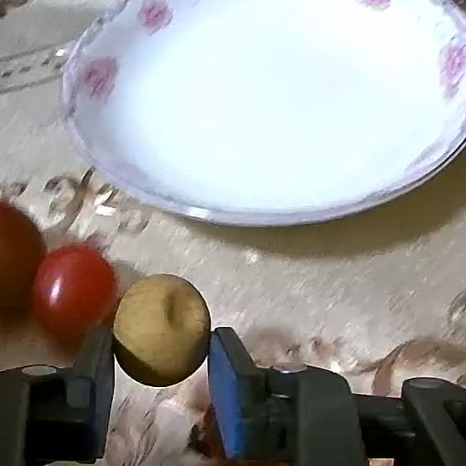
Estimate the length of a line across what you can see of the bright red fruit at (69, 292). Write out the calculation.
True size ≈ 3.4 cm
Edge pixels: (36, 323), (106, 259)
Size in the image = √((106 - 36)² + (323 - 259)²) = 95 px
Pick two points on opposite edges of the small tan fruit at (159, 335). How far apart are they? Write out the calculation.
True size ≈ 2.6 cm
Edge pixels: (148, 385), (173, 276)
Size in the image = √((173 - 148)² + (385 - 276)²) = 112 px
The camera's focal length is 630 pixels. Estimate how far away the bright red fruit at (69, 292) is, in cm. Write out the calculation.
Depth = focal length · true size / size in the image = 630 · 3.4 / 95 = 22.5 cm
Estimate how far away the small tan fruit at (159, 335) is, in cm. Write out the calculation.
Depth = focal length · true size / size in the image = 630 · 2.6 / 112 = 14.6 cm
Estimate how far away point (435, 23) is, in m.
0.263
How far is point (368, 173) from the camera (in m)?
0.235
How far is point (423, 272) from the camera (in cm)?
21.3
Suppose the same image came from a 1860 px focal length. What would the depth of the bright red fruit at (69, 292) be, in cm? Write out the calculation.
Depth = focal length · true size / size in the image = 1860 · 3.4 / 95 = 66.6 cm
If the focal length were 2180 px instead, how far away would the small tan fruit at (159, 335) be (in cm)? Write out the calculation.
Depth = focal length · true size / size in the image = 2180 · 2.6 / 112 = 50.6 cm
